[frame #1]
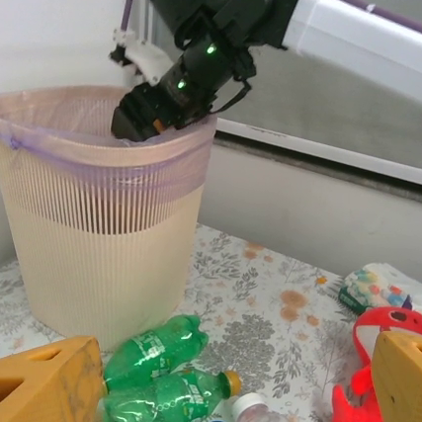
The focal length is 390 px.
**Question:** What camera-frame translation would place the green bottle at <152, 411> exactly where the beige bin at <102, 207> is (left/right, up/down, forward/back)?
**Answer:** 2.1 inches to the left, 8.4 inches up, 0.3 inches forward

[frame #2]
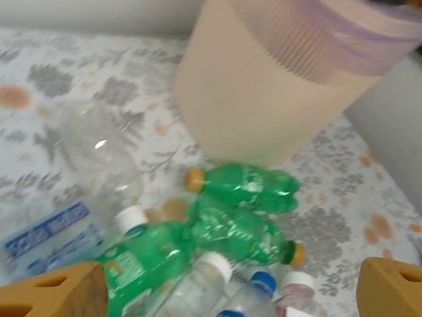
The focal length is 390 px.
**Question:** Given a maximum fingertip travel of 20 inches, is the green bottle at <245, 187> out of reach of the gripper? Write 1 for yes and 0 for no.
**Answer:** 0

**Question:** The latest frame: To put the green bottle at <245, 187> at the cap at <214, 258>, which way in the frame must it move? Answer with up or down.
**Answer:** Down

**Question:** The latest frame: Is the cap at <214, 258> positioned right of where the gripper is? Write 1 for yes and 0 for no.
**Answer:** 0

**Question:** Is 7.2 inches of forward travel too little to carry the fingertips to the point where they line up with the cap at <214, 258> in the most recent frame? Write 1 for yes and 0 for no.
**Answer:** 1

